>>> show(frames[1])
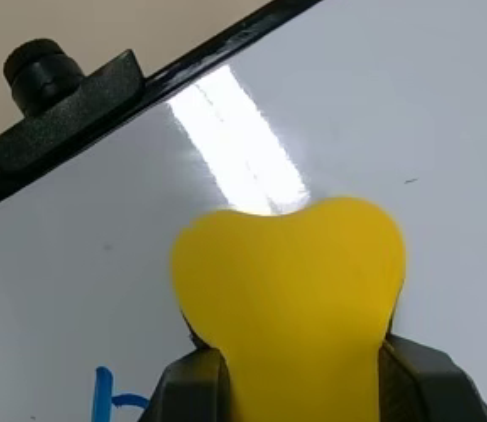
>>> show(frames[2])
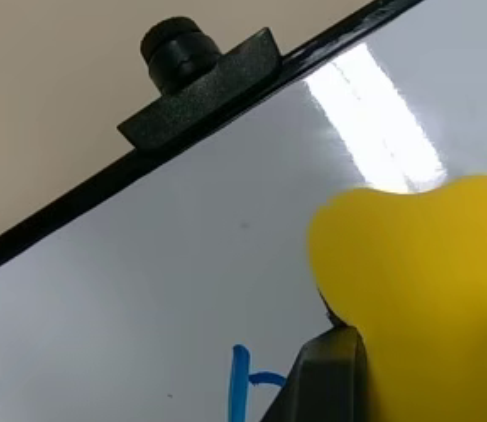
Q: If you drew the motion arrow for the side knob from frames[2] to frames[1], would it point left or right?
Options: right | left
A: left
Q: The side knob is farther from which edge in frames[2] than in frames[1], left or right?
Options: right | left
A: left
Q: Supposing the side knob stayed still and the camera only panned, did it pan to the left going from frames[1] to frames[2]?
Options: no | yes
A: yes
